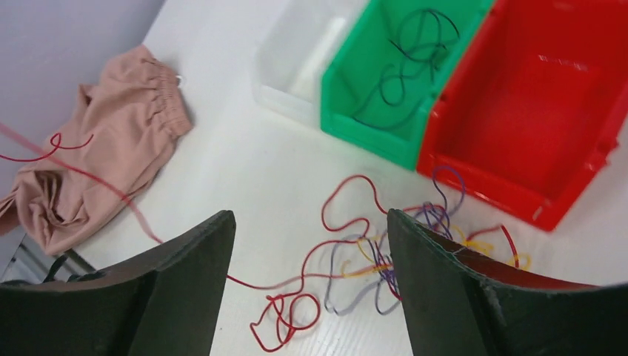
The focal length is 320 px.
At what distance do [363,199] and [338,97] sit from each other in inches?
4.56

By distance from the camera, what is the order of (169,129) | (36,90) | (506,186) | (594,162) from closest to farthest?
(594,162) < (506,186) < (169,129) < (36,90)

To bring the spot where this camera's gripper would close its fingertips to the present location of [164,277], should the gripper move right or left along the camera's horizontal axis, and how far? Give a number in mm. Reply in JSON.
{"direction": "left", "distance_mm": 35}

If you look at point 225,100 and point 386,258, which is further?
point 225,100

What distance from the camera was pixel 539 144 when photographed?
298mm

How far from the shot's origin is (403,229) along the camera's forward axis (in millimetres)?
123

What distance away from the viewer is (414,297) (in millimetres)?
110

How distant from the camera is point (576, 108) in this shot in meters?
0.295

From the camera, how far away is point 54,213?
0.553 metres

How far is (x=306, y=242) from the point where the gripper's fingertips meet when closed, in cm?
22.8

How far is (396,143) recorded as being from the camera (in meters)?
0.312

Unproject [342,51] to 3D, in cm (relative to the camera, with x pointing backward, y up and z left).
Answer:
(-33.5, 13.4, -3.2)

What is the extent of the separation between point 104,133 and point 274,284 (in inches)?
14.85

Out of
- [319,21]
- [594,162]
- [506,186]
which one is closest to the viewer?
[594,162]

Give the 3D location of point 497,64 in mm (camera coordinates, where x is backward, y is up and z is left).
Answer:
(-326, 117, -190)

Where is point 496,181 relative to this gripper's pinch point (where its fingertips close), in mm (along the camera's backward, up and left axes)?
(-114, 15, -154)

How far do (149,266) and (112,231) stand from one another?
53.1 centimetres

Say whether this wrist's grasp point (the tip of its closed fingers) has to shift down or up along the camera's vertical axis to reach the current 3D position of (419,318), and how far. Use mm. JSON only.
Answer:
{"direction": "down", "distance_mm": 30}

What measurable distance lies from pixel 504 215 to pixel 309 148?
22.7 cm

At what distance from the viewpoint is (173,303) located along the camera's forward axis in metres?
0.085

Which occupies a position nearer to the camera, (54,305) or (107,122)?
(54,305)

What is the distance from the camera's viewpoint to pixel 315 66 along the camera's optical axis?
44.9cm

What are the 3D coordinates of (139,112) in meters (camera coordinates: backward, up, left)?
(-0.519, 0.109, 0.282)

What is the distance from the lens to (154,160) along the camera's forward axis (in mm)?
504

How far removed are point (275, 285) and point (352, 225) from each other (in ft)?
0.375

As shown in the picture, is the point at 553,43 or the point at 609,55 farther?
the point at 553,43

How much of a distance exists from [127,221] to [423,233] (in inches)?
20.99
